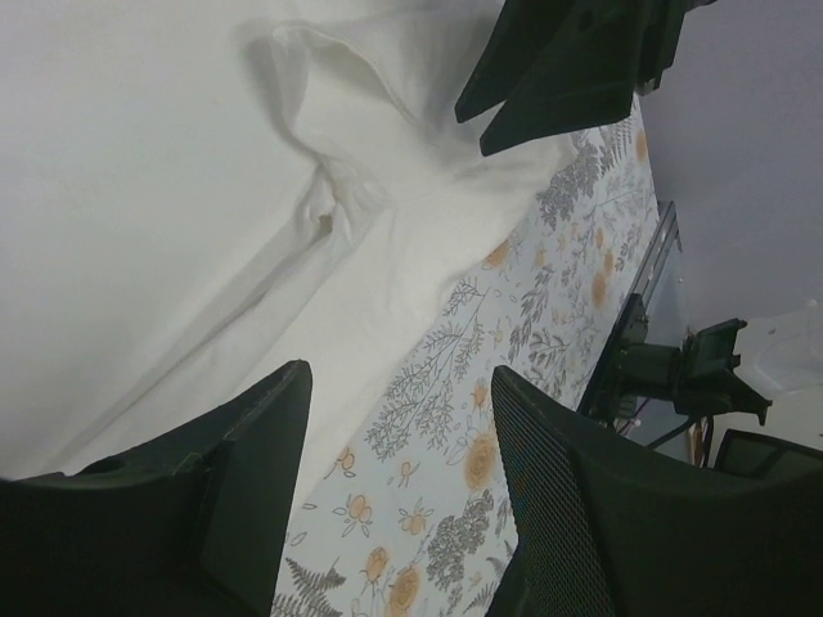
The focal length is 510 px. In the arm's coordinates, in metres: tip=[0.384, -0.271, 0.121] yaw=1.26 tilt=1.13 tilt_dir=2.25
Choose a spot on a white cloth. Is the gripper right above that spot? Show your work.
White cloth: pixel (193, 208)
Spot straight below the gripper: (239, 353)
Gap right in the image ~ -0.011 m
Gap up in the image ~ 0.058 m
Image right, in the arm's axes = (cos(yaw), sin(yaw)) = (cos(1.26), sin(1.26)) = (0.306, 0.952)
Image up, in the arm's axes = (-sin(yaw), cos(yaw)) = (-0.952, 0.306)
Move = gap right * image right + gap up * image up = -0.011 * (0.306, 0.952) + 0.058 * (-0.952, 0.306) = (-0.059, 0.007) m
Target = tip + move = (0.384, -0.271) + (-0.059, 0.007) = (0.325, -0.264) m
Length of the move = sqrt((-0.059)**2 + 0.007**2) = 0.059 m
Lined up (within 0.02 m)? 0.059 >= 0.02, so no
